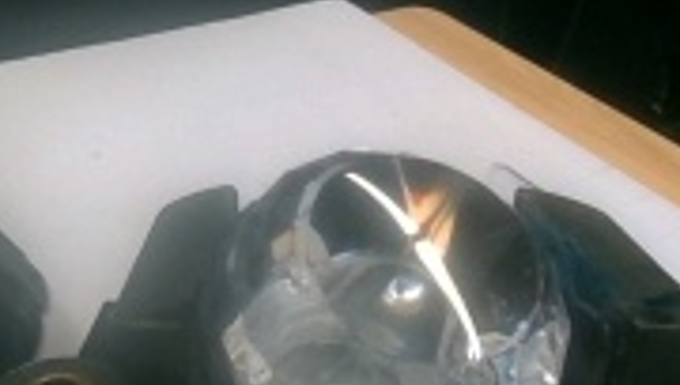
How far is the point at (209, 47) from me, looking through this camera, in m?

About 0.573 m

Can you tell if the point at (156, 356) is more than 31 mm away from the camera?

Yes

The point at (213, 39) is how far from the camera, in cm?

About 58.5 cm

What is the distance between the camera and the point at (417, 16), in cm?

About 70.4 cm

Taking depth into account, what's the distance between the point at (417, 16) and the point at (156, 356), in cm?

About 65.6 cm

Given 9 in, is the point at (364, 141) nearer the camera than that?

No

